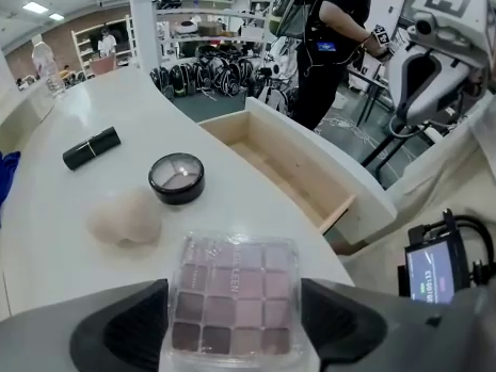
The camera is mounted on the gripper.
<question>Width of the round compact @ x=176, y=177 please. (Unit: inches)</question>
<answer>1.8</answer>
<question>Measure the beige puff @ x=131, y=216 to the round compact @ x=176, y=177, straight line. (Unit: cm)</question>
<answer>5.2</answer>
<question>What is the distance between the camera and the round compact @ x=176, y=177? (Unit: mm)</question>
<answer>133</answer>
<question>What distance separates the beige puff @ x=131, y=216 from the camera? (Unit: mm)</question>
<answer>95</answer>
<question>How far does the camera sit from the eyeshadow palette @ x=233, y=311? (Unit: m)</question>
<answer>0.097</answer>
